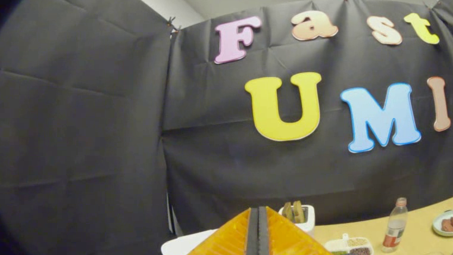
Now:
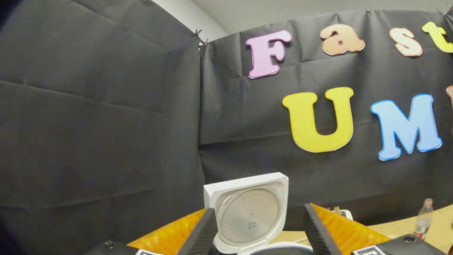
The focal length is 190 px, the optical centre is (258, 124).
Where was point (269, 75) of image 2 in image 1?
[235, 60]
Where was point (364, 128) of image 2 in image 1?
[333, 117]
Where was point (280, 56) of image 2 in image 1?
[247, 41]
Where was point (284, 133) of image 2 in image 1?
[246, 119]
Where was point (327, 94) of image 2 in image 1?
[293, 79]
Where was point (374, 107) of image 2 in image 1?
[344, 94]
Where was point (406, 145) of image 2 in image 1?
[380, 137]
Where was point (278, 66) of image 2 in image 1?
[244, 51]
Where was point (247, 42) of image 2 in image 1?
[217, 27]
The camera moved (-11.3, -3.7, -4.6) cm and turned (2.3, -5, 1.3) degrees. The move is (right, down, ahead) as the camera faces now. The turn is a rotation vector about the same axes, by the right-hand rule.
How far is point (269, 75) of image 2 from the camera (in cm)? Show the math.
In image 1: (235, 60)
Lens distortion: too large to triangulate
Estimated depth ~ 106.4 cm
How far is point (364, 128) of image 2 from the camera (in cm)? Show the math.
In image 1: (333, 117)
Lens distortion: too large to triangulate
Estimated depth ~ 80.7 cm
